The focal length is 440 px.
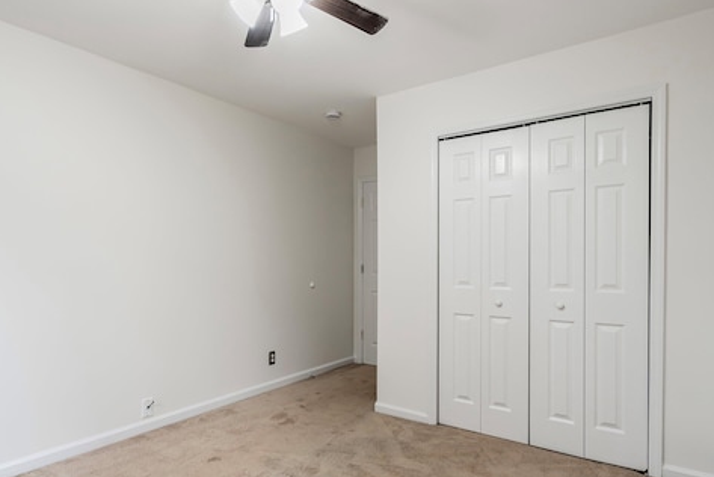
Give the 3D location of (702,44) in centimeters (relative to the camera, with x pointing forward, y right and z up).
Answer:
(243, 176, 98)

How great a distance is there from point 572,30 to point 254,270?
2818 millimetres

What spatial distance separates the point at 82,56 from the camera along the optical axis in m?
2.70

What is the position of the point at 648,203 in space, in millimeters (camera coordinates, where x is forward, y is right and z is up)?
(2521, 1584, 184)

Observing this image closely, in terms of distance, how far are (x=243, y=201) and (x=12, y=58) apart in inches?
70.0

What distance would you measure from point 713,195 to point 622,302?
0.68m

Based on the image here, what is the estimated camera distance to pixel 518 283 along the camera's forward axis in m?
2.91

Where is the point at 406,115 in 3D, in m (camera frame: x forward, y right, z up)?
(3.39, 0.36, 0.91)

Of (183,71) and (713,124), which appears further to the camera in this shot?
(183,71)

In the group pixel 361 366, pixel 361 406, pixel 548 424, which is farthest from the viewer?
pixel 361 366

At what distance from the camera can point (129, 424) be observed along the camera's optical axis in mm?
2795

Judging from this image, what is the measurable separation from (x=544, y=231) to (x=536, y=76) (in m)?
0.97

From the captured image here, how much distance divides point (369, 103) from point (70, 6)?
208 centimetres

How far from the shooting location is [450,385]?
312 centimetres

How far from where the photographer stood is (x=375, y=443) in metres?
2.79

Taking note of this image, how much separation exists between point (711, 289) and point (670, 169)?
647mm

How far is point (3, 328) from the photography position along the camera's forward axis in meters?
2.26

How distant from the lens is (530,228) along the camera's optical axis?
2871 mm

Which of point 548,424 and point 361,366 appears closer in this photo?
point 548,424

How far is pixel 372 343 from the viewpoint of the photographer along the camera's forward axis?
16.1ft

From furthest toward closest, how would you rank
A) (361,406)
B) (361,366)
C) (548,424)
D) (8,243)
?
(361,366) → (361,406) → (548,424) → (8,243)

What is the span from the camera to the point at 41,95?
8.20 feet
